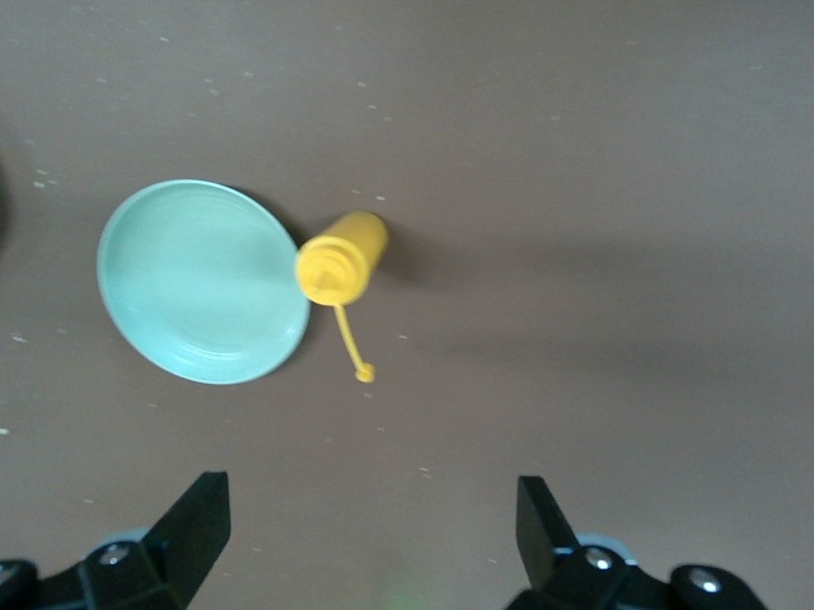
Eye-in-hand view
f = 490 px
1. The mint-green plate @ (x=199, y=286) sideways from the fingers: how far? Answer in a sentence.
Laterally, the mint-green plate @ (x=199, y=286) lies away from the gripper tips by 0.192 m to the left.
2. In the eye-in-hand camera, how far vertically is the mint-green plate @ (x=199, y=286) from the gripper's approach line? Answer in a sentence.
Relative to where the jaws point in the wrist view, the mint-green plate @ (x=199, y=286) is 0.043 m up.
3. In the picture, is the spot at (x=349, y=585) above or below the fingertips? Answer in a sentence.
In the picture, the spot at (x=349, y=585) is below the fingertips.
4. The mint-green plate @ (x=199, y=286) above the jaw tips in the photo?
Yes.
